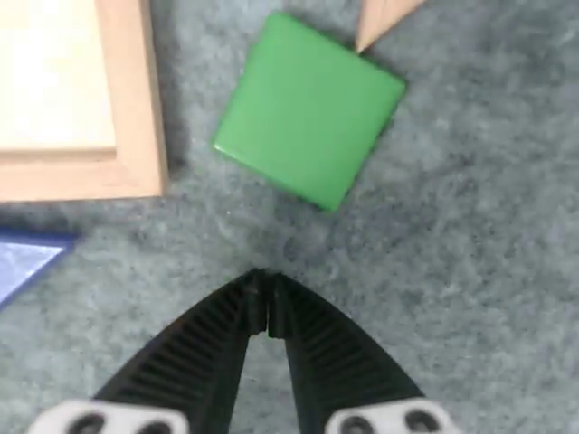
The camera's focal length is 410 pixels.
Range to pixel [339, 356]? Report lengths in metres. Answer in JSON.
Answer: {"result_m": 0.089}
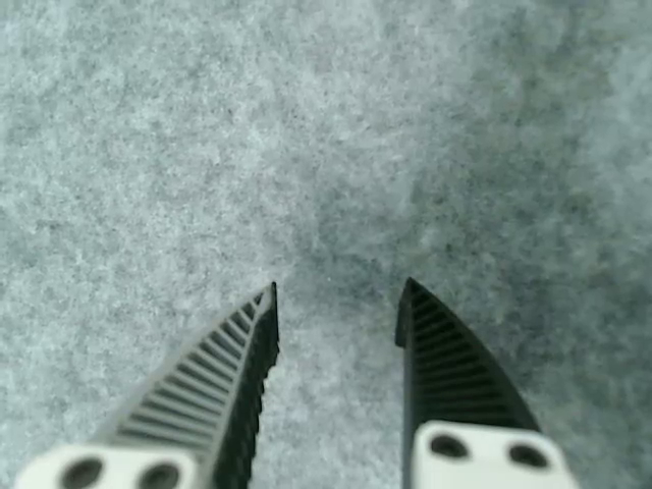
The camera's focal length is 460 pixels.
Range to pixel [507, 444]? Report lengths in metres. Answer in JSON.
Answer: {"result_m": 0.071}
